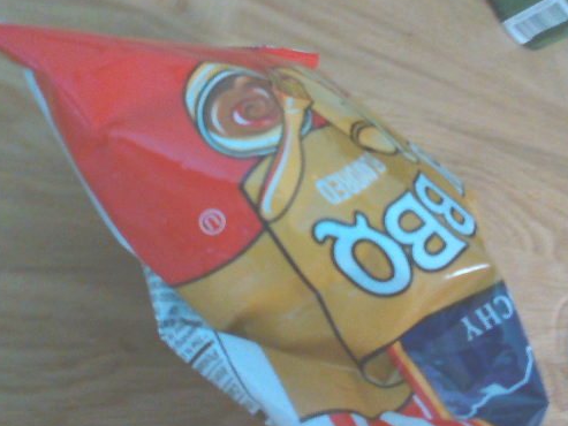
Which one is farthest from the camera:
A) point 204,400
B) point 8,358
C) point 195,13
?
point 195,13

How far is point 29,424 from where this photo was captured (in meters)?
0.163

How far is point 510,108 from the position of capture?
0.367 meters

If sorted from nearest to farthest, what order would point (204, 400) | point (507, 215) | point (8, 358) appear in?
point (8, 358) < point (204, 400) < point (507, 215)

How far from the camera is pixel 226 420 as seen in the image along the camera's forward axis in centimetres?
19.8

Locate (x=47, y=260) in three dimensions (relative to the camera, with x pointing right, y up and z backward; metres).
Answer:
(-0.059, -0.012, -0.176)

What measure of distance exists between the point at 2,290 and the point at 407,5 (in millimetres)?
236

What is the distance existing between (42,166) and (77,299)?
0.119 ft

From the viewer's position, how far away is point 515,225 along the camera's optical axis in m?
0.333

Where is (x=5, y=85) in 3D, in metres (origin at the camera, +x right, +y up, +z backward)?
(-0.073, 0.033, -0.181)

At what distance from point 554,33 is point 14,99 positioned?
0.308 meters

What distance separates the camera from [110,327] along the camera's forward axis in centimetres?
18.2

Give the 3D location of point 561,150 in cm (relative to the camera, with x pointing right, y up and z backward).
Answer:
(15.4, 3.5, -39.3)

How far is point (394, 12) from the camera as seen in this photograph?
1.048 feet

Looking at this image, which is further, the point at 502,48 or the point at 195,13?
the point at 502,48

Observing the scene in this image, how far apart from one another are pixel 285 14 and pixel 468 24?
13.8cm

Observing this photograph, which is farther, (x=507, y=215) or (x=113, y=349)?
(x=507, y=215)

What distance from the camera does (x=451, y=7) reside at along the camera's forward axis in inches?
14.04

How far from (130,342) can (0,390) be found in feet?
0.115

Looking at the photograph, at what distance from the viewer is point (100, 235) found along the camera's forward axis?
0.188m

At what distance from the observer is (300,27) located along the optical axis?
270 mm

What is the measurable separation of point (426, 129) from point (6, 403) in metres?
0.211

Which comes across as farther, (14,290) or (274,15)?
(274,15)
